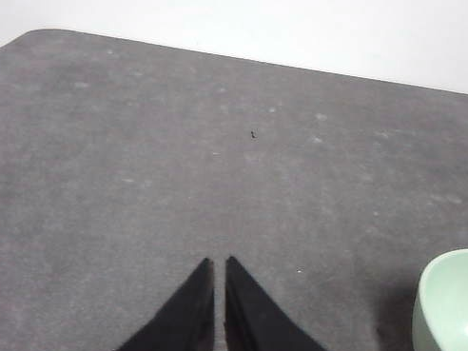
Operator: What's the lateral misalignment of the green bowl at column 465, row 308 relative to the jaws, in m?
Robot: 0.152 metres to the right
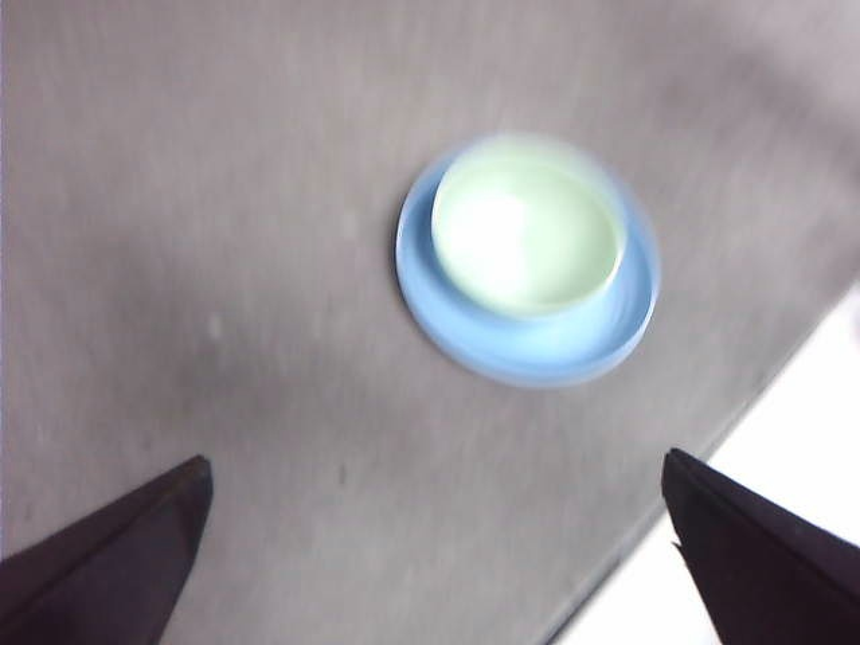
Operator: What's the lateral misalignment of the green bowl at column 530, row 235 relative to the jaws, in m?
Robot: 0.074 metres to the right
